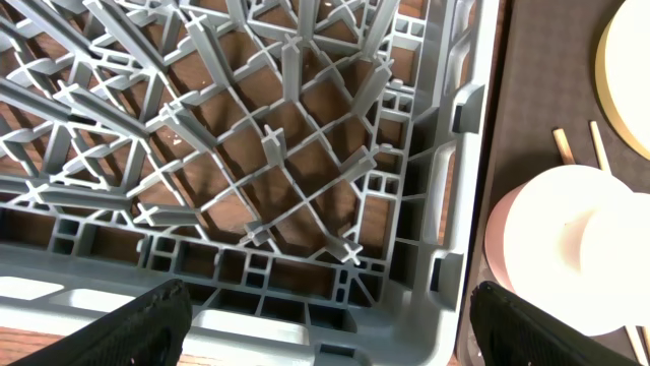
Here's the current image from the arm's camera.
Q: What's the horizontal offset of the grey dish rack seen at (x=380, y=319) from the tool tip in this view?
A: right by 1.4 inches
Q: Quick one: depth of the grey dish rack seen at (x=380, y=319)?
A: 8.8 inches
